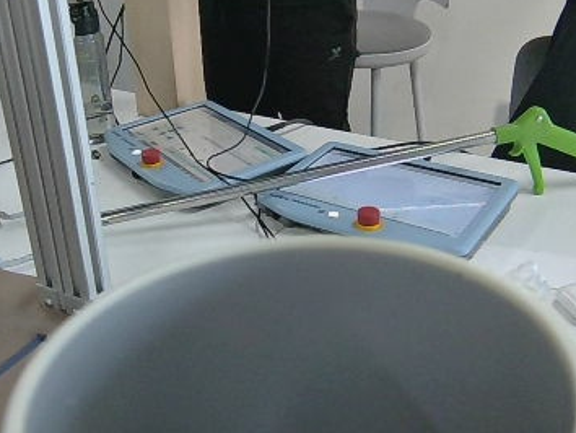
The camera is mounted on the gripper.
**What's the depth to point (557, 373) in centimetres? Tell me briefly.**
Measured from the camera, point (557, 373) is 13.6 centimeters away.

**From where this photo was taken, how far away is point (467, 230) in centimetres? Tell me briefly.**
Relative to the camera, point (467, 230) sits at a depth of 93.0 centimeters.

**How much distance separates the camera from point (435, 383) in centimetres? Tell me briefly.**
Looking through the camera, point (435, 383) is about 17.3 centimeters away.

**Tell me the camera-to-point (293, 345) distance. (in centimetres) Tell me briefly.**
Point (293, 345) sits 17.4 centimeters from the camera.

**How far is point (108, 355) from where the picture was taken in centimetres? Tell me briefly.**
Looking through the camera, point (108, 355) is about 15.5 centimeters away.

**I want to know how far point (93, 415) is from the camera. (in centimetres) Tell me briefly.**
From the lens, point (93, 415) is about 15.6 centimeters away.

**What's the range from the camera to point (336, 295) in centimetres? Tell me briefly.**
In this image, the depth of point (336, 295) is roughly 17.0 centimeters.

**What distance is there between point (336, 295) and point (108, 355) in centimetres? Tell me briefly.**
Point (336, 295) and point (108, 355) are 5.2 centimeters apart.

